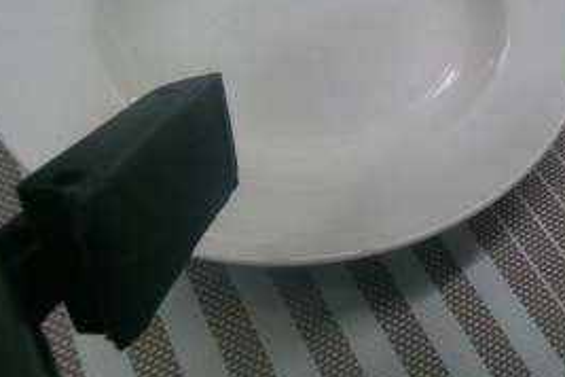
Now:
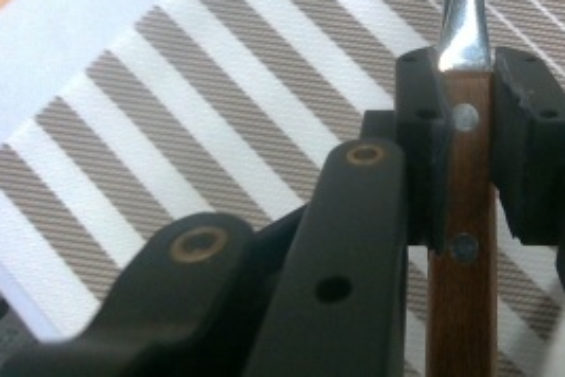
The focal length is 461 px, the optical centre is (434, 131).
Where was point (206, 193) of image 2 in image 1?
out of view
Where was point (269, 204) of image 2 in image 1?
out of view
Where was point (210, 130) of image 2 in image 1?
out of view
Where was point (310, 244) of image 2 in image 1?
on the gripper
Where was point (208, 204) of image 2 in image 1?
out of view
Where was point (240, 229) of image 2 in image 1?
on the gripper
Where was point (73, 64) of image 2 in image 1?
out of view
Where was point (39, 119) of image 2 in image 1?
out of view
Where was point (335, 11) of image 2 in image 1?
out of view
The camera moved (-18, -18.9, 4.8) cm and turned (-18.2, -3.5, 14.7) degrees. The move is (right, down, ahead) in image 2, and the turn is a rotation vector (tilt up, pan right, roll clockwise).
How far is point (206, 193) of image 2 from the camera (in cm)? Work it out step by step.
Same point in image 1: out of view, so can't triangulate
Depth by eye ≈ 15.4 cm
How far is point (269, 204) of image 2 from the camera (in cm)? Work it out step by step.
Same point in image 1: out of view, so can't triangulate
Depth by eye ≈ 15.3 cm
